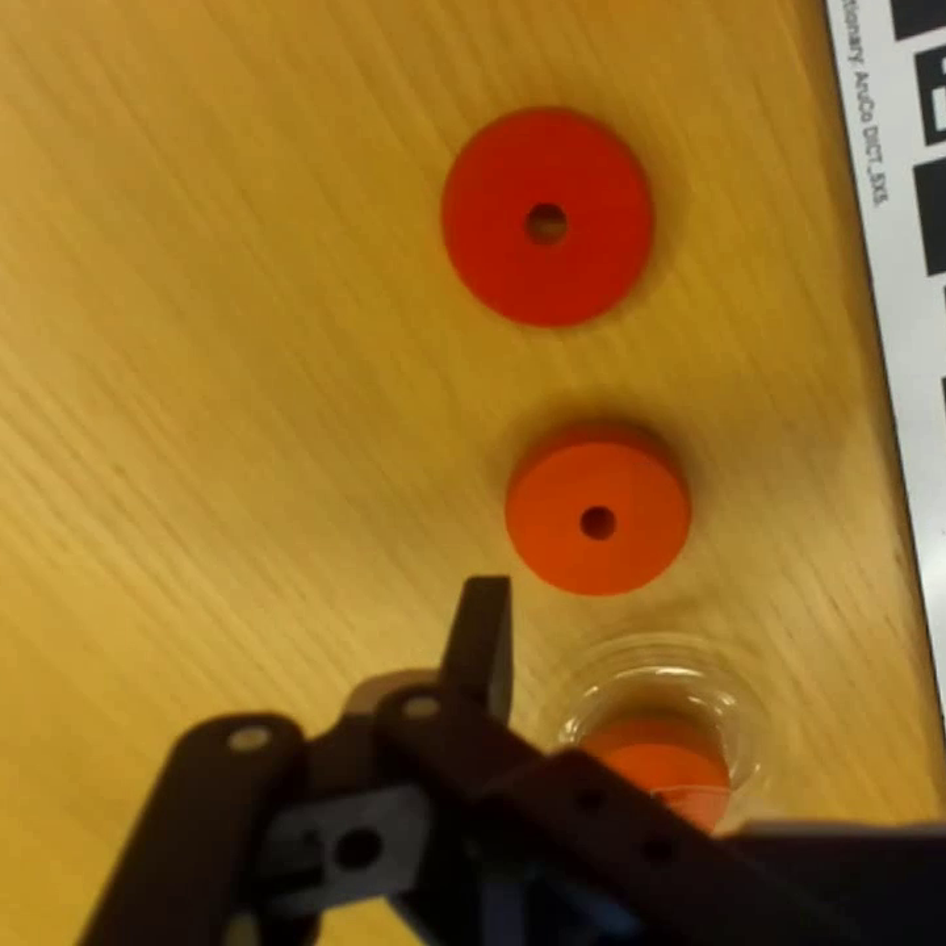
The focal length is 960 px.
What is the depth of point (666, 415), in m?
0.191
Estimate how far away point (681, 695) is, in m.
0.220
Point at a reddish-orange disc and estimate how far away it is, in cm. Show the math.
Location: (543, 199)
Edge pixels: (525, 110), (568, 324)
Apparent span = sqrt((568 - 525)**2 + (324 - 110)**2) = 218 px
Real span ~ 3.6 cm
Depth = focal length * real span / apparent span = 960 * 3.6 / 218 = 15.9 cm
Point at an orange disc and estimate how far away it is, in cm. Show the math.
Location: (595, 497)
Edge pixels: (506, 509), (690, 509)
Apparent span = 690 - 506 = 184 px
Real span ~ 3.6 cm
Depth = focal length * real span / apparent span = 960 * 3.6 / 184 = 18.8 cm
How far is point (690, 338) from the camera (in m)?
0.183
